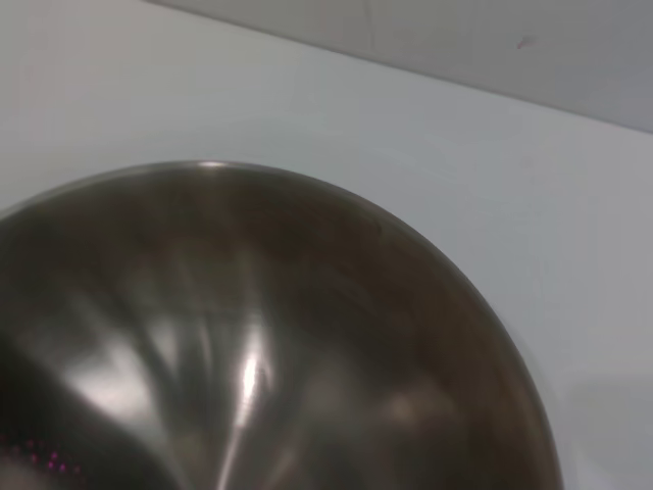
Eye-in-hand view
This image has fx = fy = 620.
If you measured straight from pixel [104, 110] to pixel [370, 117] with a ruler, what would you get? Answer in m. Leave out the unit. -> 0.156
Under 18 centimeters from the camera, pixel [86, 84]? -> No.
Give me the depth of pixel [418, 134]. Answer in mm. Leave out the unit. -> 343
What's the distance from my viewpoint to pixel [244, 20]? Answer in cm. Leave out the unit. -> 39.9
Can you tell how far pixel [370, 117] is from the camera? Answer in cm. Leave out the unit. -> 35.2
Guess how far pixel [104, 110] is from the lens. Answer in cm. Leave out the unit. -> 36.4
